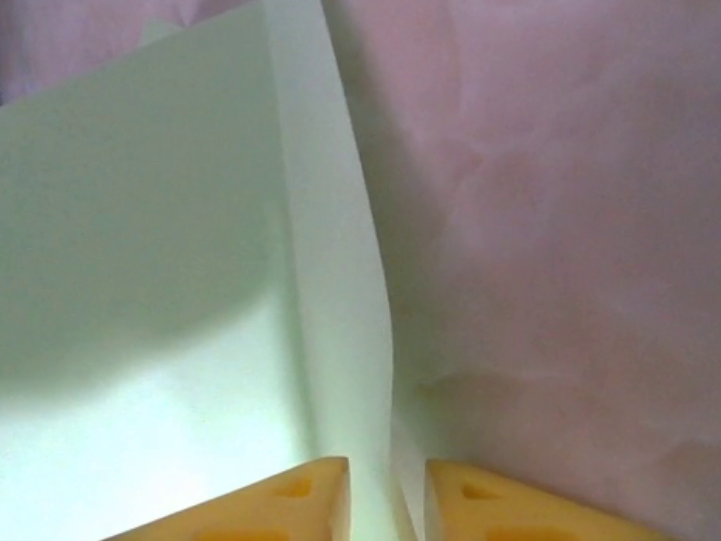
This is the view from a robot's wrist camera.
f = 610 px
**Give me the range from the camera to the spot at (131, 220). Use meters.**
0.117 meters.

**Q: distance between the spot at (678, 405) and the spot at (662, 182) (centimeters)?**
2.4 centimeters.

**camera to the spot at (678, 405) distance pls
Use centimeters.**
6.3 centimeters.

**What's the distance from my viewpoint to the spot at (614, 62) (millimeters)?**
61 millimeters.

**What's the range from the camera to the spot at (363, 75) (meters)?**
0.091 meters.

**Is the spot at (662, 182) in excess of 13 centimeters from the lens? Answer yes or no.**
No.

